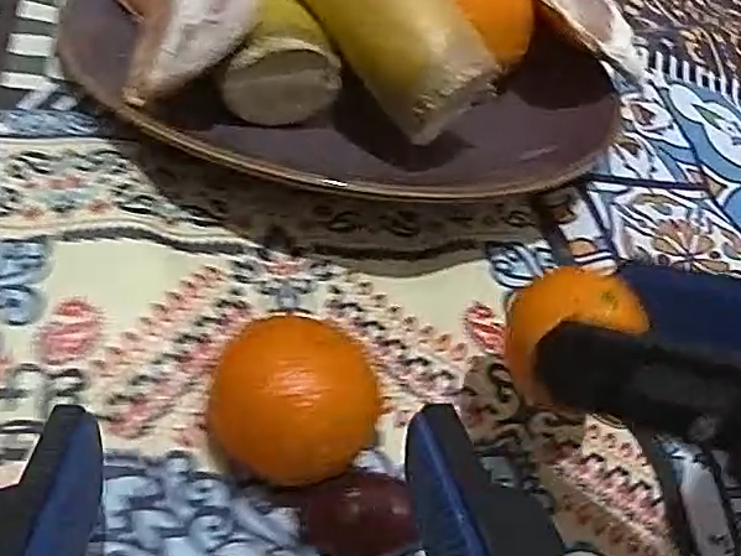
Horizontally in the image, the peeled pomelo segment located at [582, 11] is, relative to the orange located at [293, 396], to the right.
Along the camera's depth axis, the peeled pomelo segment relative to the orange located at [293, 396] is farther.
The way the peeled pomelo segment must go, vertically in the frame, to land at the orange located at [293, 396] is down.
